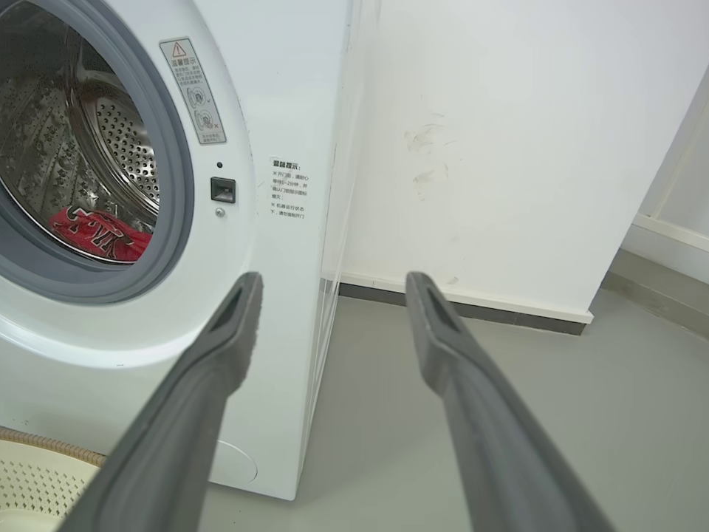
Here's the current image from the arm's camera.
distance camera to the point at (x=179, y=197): 33.2cm
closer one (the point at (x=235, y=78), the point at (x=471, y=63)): the point at (x=235, y=78)
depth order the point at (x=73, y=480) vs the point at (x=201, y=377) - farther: the point at (x=73, y=480)
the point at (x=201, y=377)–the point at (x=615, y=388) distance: 105.6cm
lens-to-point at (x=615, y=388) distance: 87.5cm
